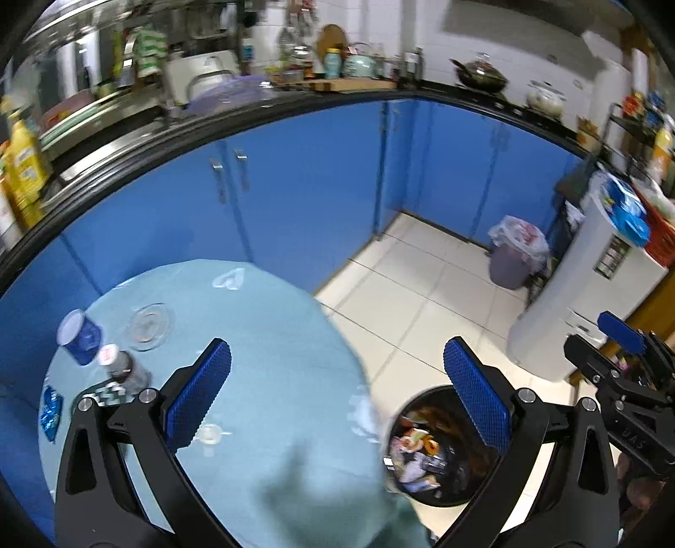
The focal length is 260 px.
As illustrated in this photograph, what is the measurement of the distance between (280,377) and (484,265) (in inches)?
52.86

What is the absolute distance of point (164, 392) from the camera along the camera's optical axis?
65 millimetres

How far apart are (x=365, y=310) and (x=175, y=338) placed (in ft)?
2.781

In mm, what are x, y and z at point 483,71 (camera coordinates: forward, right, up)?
(900, 778, 1058)

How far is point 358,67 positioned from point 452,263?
117.6 centimetres

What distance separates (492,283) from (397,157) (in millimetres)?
800

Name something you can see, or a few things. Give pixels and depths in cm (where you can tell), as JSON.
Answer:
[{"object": "table", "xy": [274, 320], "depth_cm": 32.2}, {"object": "bin", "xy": [434, 451], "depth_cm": 48.0}, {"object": "bottle", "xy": [122, 369], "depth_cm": 20.0}, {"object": "blue cup", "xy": [80, 334]}]

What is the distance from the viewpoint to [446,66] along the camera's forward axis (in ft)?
3.941

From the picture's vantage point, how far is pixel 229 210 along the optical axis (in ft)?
1.830

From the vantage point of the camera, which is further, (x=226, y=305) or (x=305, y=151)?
(x=305, y=151)

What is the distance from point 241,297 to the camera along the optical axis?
0.348 m

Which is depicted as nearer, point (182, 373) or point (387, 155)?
point (182, 373)

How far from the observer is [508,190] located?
1.059 metres

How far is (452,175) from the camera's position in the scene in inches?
48.02

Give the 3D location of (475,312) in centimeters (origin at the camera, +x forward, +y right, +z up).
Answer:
(105.2, 63.0, -18.6)

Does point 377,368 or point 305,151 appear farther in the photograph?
point 377,368

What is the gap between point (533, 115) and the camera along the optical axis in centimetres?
89.5

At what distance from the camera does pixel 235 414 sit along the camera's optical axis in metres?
0.229
